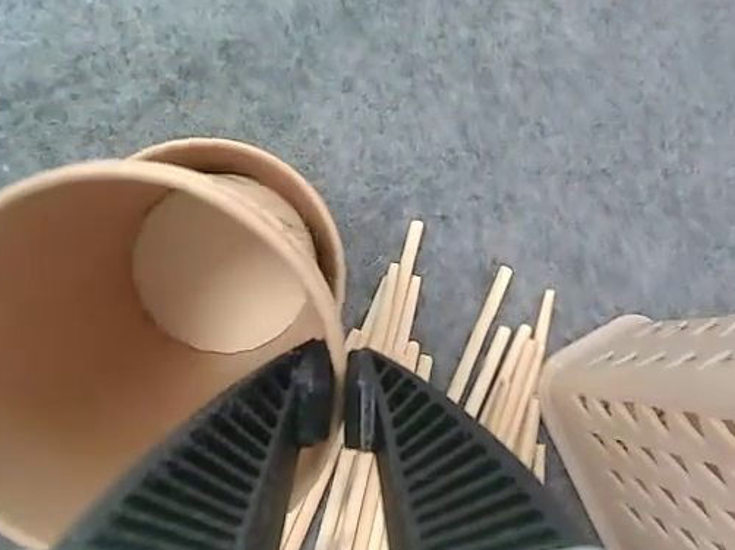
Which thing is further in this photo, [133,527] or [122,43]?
[122,43]

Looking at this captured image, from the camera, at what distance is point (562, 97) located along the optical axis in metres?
0.307

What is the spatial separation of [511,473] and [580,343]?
0.209m

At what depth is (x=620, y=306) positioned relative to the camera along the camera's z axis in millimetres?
301

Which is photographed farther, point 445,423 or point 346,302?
point 346,302

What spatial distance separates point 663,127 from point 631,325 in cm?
10.2

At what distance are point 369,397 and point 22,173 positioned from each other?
0.192 meters

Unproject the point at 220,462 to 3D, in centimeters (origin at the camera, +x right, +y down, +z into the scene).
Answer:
(-2.1, 2.7, 9.6)

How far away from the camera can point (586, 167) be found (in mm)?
305

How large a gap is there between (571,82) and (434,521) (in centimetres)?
26.8

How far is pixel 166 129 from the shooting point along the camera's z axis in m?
0.263

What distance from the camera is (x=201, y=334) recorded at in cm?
22.3

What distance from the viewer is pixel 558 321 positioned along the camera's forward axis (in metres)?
0.292

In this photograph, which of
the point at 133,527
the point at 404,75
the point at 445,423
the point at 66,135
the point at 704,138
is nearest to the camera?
the point at 133,527

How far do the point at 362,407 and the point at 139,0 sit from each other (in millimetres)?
218

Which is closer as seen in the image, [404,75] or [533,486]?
[533,486]

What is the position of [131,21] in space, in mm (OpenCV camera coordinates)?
(-94, -101, 264)

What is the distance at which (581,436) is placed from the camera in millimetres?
264

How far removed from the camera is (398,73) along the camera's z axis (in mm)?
289

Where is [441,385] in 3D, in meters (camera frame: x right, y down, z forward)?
(0.031, 0.046, 0.276)

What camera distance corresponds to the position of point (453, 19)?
0.298 metres

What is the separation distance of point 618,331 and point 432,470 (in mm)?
219

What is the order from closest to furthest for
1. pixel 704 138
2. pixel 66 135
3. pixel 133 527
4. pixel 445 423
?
pixel 133 527, pixel 445 423, pixel 66 135, pixel 704 138
